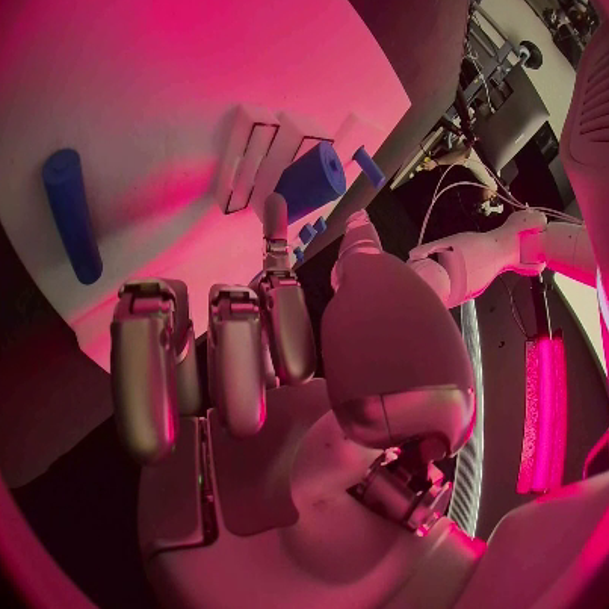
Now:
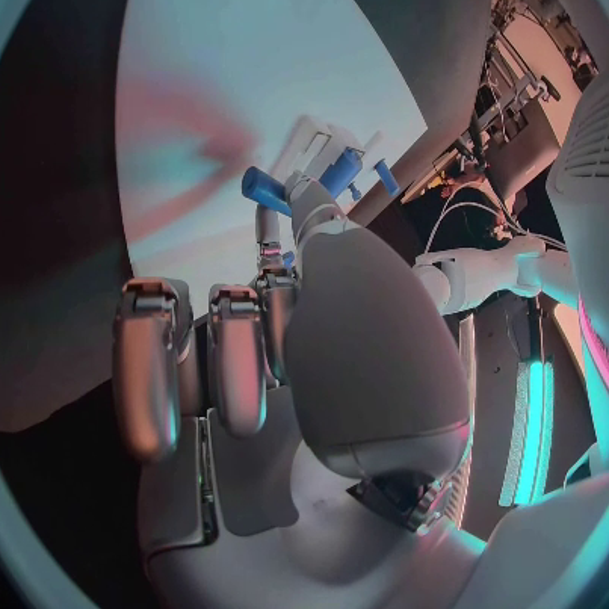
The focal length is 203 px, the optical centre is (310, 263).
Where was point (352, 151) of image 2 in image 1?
[315, 141]
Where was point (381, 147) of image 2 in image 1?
[356, 132]
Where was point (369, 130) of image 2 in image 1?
[339, 114]
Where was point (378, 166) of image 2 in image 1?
[357, 156]
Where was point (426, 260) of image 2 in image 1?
[421, 253]
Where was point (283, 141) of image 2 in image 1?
[215, 144]
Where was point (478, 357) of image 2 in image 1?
[480, 334]
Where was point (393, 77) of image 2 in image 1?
[361, 39]
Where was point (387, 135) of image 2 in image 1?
[364, 117]
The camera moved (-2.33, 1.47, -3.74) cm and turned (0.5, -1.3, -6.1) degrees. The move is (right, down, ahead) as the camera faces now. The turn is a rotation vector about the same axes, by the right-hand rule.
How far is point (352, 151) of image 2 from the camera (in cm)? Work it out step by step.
Match in image 1: (315, 141)
Lens distortion: too large to triangulate
Depth ≈ 16.0 cm
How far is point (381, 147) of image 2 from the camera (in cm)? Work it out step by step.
Match in image 1: (356, 132)
Lens distortion: too large to triangulate
Depth ≈ 23.2 cm
